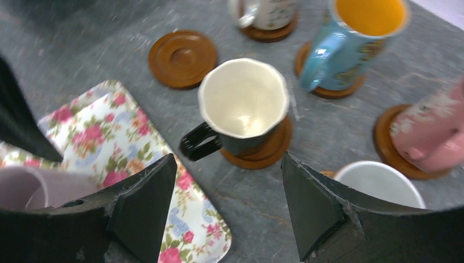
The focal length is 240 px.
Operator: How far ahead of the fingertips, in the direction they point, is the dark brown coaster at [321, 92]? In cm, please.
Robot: 18.4 cm
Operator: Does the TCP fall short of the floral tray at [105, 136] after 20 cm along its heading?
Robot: no
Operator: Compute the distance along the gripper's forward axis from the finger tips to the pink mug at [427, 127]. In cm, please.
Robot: 8.7 cm
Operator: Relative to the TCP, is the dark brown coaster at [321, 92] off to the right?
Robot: yes
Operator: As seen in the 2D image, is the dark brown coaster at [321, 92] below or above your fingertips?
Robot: above
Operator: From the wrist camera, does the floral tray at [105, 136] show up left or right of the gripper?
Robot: left
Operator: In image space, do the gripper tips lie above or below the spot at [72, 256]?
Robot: above
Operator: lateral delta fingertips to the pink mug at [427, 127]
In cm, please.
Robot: right 21.9 cm
